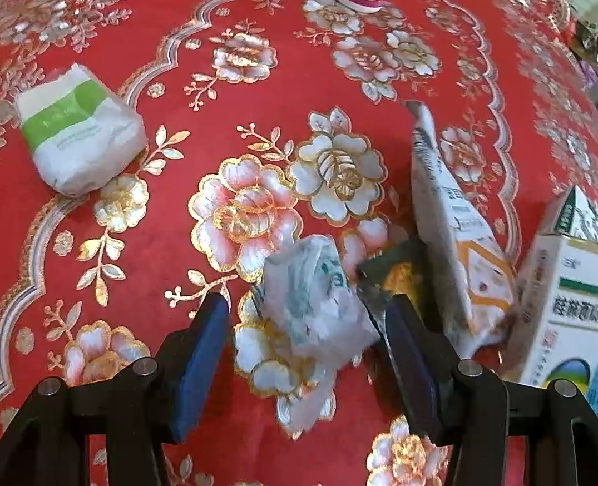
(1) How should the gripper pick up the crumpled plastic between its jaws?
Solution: Close gently around its bunched middle.
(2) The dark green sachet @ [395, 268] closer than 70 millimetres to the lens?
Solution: Nope.
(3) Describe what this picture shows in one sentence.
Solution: A two-jawed black gripper is positioned over a red floral tablecloth with a crumpled white plastic wrapper, a white and green wrapped bundle, some packets and a printed box on it.
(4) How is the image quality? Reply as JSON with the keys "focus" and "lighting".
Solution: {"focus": "slightly soft", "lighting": "adequate indoor-looking light"}
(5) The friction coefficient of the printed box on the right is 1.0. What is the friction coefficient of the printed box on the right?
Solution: 1.0
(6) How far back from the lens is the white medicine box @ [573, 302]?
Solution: 123 millimetres.
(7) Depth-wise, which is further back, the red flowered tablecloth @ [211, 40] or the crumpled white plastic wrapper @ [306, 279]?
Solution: The red flowered tablecloth.
